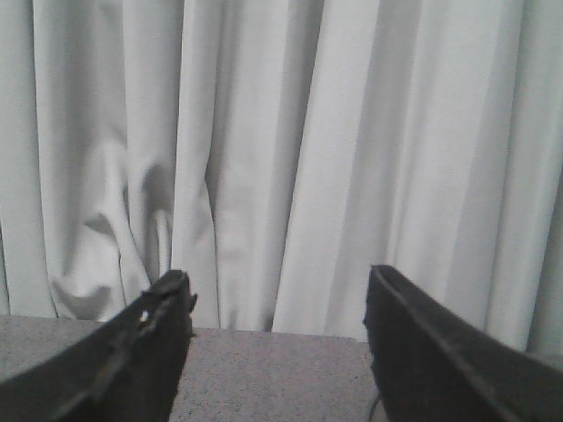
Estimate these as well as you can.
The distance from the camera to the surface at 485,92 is 0.601 meters.
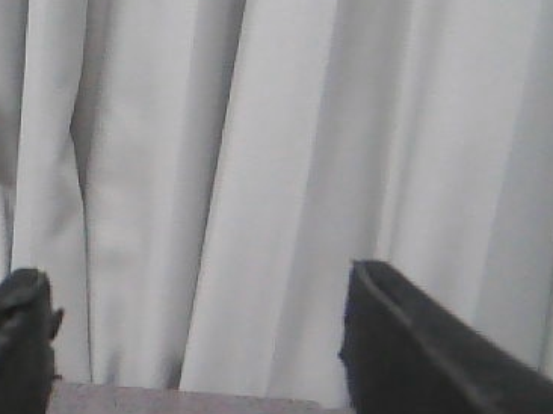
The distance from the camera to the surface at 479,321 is 0.691 meters.
